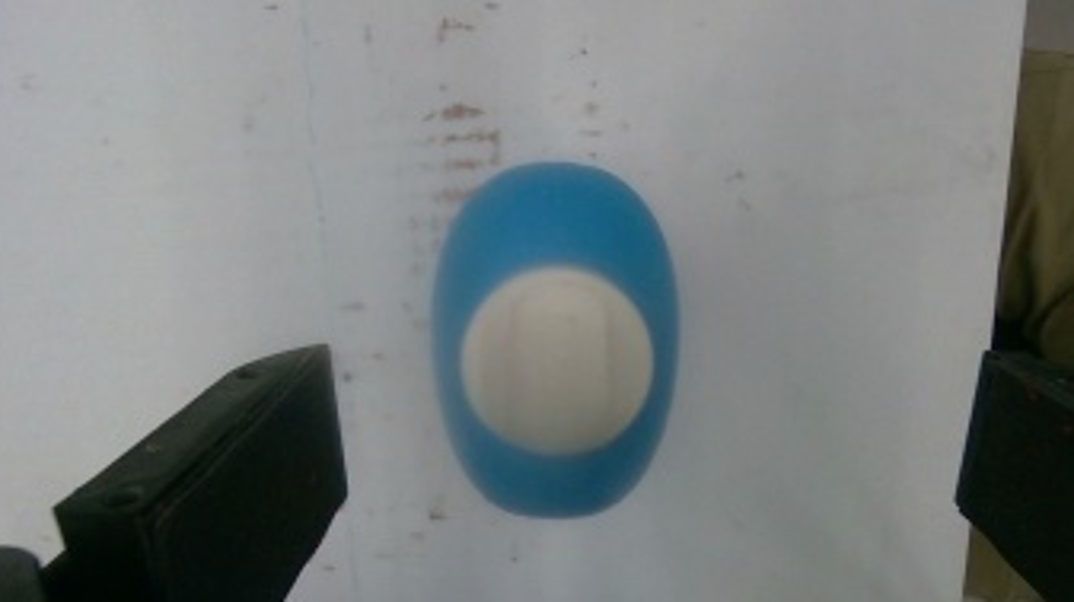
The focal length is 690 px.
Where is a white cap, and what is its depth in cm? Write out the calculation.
Position in the image: (552, 361)
Edge pixels: (463, 359), (651, 359)
Apparent span = 651 - 463 = 188 px
Actual span: about 3.1 cm
Distance from the camera = focal length * actual span / apparent span = 690 * 3.1 / 188 = 11.4 cm
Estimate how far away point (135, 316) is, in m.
0.292
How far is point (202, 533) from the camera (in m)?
0.065
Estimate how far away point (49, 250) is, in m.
0.285
